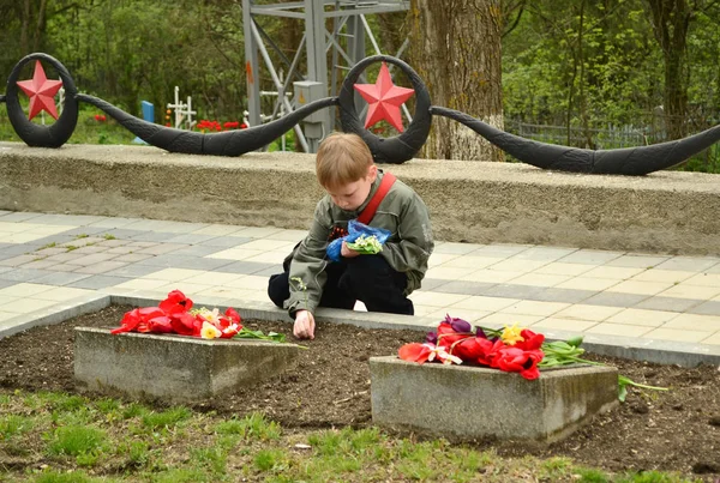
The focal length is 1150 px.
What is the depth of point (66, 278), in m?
7.518
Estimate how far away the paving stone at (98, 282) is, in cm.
739.5
